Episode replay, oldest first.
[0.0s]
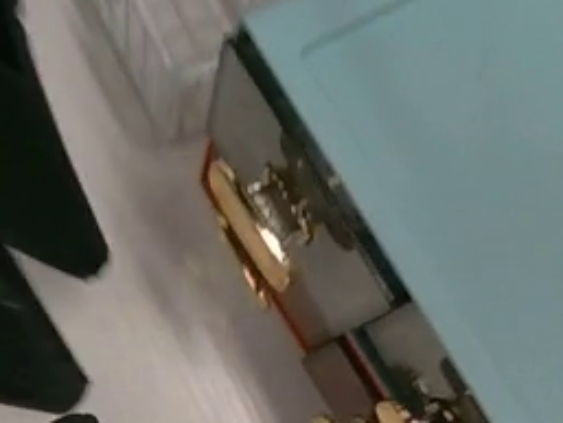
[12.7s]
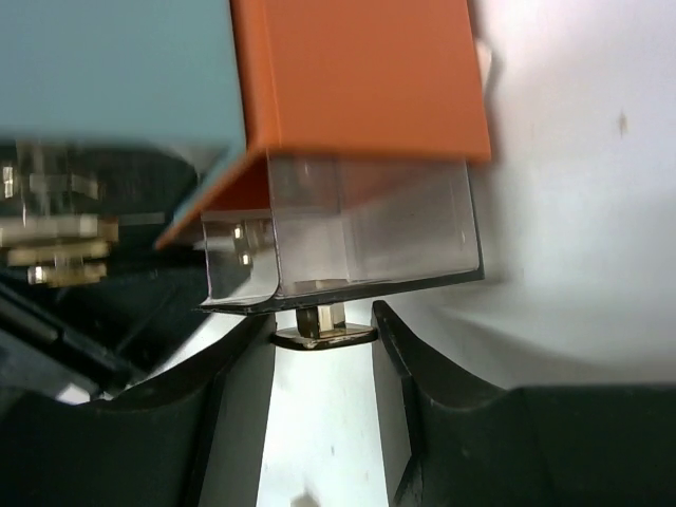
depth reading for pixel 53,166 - 0.084 m
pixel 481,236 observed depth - 0.131 m
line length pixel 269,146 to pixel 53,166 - 0.044 m
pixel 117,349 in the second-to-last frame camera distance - 0.340 m
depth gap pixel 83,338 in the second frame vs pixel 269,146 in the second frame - 0.127 m
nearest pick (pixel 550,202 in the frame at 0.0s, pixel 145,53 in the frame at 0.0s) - pixel 550,202 in the frame at 0.0s
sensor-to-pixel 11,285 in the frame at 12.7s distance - 0.194 m
